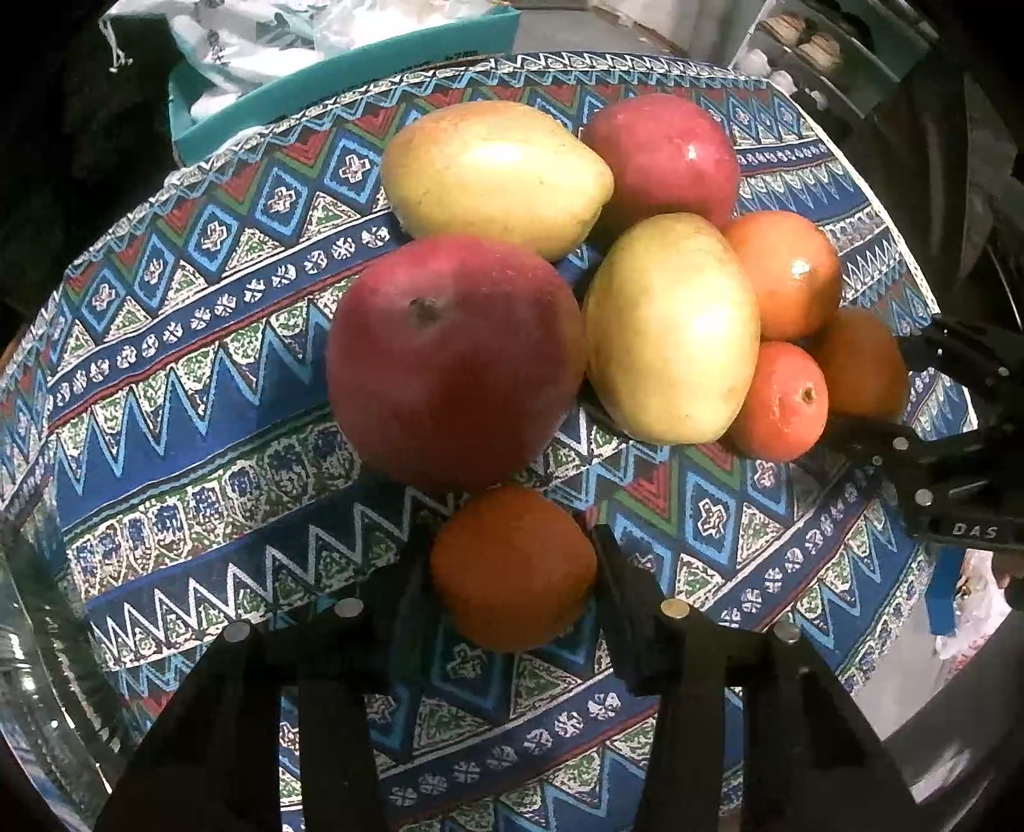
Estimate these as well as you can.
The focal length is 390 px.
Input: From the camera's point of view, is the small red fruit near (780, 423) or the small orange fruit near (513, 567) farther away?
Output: The small red fruit.
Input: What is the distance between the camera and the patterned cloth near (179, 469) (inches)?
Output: 4.3 in or so.
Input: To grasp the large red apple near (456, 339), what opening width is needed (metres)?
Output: Around 0.066 m, I'd say.
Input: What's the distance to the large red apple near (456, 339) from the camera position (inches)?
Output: The large red apple near (456, 339) sits about 3.2 in away.
